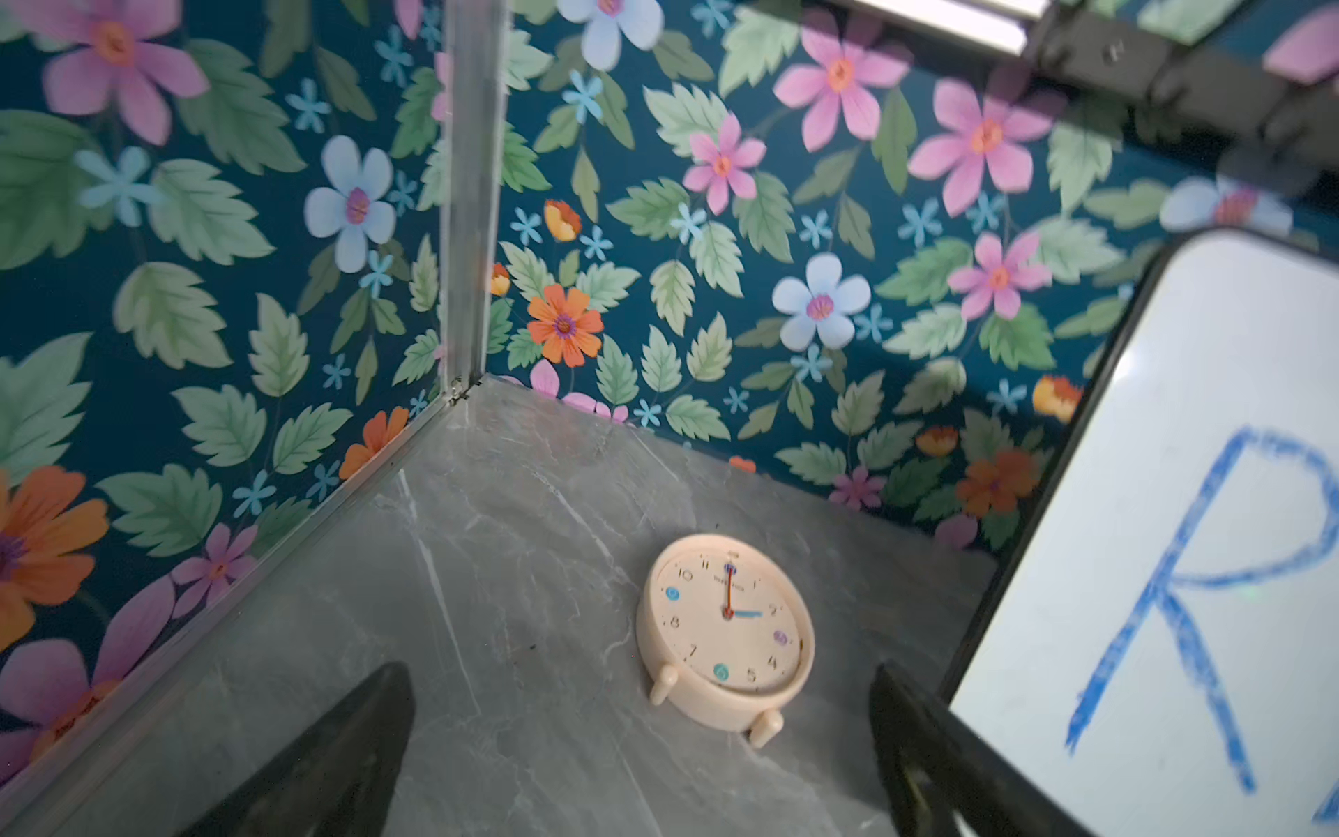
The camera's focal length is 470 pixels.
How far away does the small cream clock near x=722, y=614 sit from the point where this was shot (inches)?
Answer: about 13.1 inches
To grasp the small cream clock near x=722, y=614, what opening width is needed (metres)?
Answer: about 0.119 metres
